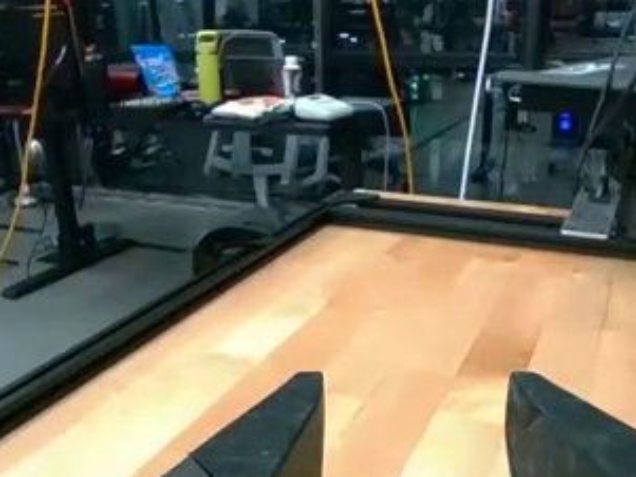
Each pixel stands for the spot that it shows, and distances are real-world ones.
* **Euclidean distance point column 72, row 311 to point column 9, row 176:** 154.9 centimeters
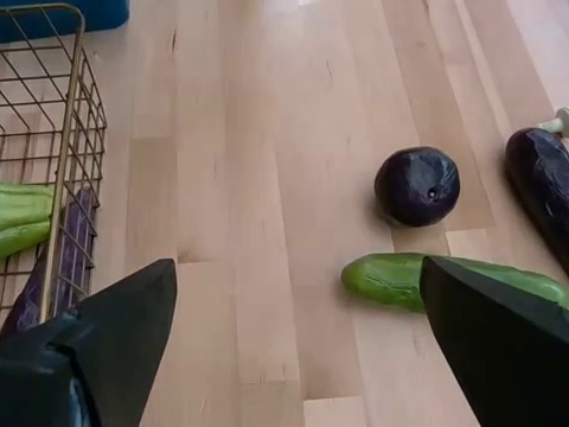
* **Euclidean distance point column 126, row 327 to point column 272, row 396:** 24.8 centimeters
